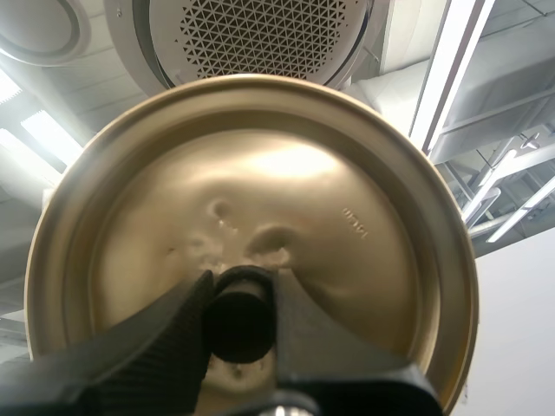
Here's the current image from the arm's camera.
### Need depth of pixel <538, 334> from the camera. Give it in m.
0.521

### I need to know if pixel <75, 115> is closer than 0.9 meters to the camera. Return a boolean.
false

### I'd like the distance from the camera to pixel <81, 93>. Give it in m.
2.132

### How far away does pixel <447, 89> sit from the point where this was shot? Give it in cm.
185.0

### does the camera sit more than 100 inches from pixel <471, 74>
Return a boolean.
false

